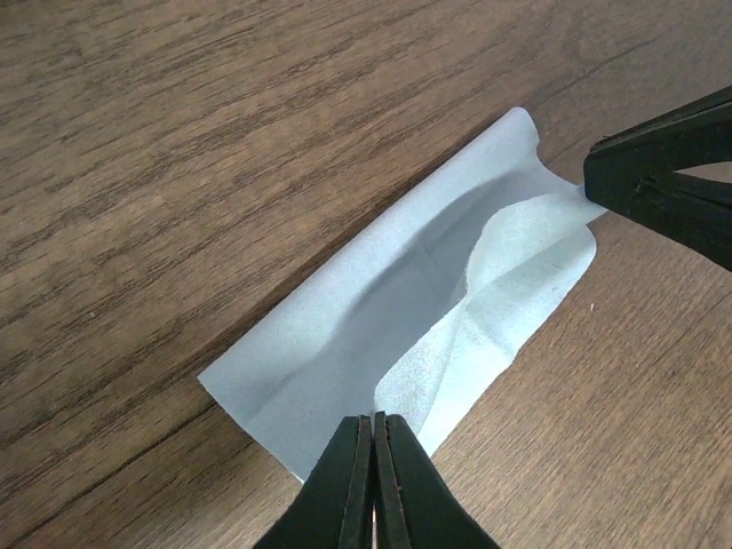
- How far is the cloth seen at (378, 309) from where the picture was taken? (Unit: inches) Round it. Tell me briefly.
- That's 5 inches.
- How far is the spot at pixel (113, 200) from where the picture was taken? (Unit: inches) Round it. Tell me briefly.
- That's 5 inches.
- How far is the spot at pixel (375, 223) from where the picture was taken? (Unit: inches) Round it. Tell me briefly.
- That's 5 inches.
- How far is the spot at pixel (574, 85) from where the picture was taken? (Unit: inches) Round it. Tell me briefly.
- That's 7 inches.
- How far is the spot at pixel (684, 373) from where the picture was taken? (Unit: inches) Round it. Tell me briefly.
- That's 7 inches.
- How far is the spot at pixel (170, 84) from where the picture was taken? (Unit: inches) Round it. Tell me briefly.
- That's 5 inches.
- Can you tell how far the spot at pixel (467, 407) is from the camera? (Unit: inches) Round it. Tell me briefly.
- Maybe 6 inches.
